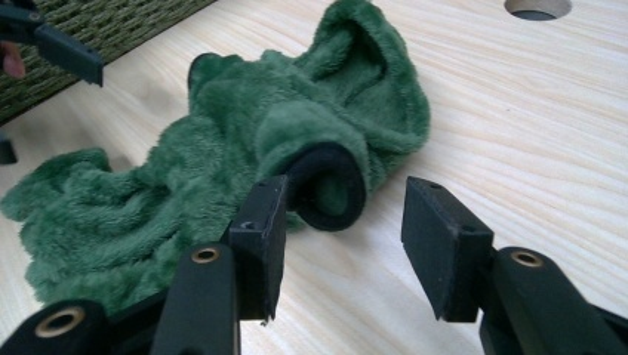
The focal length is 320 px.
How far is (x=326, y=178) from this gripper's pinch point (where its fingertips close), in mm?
20

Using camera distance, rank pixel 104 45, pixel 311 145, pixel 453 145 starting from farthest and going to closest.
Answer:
1. pixel 104 45
2. pixel 453 145
3. pixel 311 145

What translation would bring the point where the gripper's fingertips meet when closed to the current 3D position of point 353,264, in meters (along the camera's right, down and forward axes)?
(0.012, 0.039, 0.058)

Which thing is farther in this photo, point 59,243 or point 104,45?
point 104,45

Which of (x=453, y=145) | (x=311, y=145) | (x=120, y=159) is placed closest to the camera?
(x=311, y=145)

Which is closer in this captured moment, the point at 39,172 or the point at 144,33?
the point at 39,172

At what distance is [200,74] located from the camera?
8.29 inches

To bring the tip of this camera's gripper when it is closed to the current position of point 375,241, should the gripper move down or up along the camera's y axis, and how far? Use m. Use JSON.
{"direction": "down", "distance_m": 0.029}

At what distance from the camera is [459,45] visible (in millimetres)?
258

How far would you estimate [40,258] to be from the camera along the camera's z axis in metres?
0.170

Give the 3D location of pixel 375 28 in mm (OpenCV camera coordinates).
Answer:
(37, -88, 189)

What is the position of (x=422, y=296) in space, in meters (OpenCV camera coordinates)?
(0.053, 0.058, 0.156)

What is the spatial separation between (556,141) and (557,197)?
4.1 cm

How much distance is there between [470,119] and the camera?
21.3cm

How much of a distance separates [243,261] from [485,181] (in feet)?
0.532

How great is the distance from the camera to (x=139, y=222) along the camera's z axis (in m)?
0.180

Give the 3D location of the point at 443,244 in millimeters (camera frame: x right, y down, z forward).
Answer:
(30, 16, 75)

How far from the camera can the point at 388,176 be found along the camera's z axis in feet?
0.648

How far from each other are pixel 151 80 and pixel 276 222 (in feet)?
0.923

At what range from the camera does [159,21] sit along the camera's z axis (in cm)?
34.2

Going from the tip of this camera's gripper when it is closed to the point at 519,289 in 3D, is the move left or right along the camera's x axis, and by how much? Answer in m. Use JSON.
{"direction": "right", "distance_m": 0.028}

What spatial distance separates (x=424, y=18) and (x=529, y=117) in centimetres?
13.7

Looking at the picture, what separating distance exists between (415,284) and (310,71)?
0.152 metres

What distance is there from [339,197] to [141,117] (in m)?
0.214

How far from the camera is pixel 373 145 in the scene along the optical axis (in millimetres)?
172

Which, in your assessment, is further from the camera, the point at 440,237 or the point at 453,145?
the point at 453,145

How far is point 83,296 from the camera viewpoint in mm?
157
